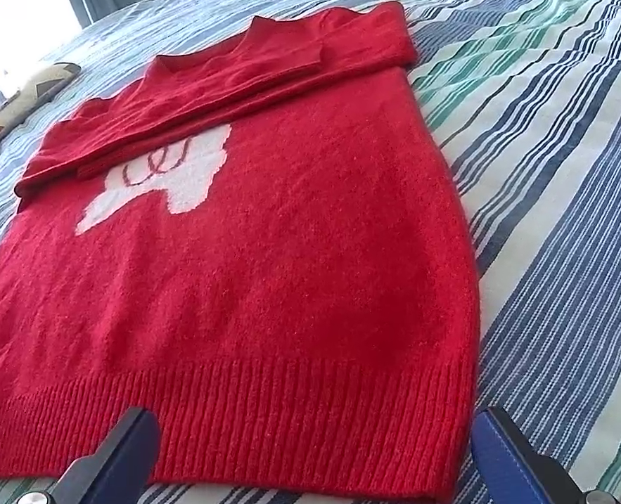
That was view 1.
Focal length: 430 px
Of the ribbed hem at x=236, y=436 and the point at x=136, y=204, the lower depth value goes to the ribbed hem at x=236, y=436.
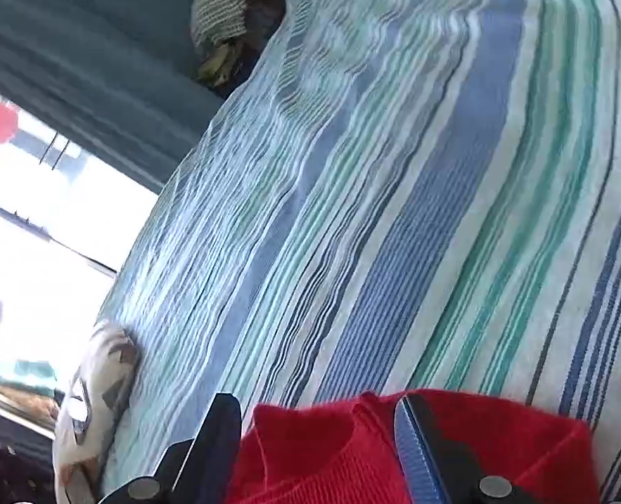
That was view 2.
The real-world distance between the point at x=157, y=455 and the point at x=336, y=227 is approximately 31.4 centimetres.
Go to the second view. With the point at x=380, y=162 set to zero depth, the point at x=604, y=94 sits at -14.5 centimetres.
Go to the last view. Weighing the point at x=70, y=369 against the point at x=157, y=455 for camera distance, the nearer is the point at x=157, y=455.
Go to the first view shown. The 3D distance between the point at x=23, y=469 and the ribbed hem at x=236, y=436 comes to 11.2 centimetres.
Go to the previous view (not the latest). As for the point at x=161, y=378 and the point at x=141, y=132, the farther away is the point at x=141, y=132.
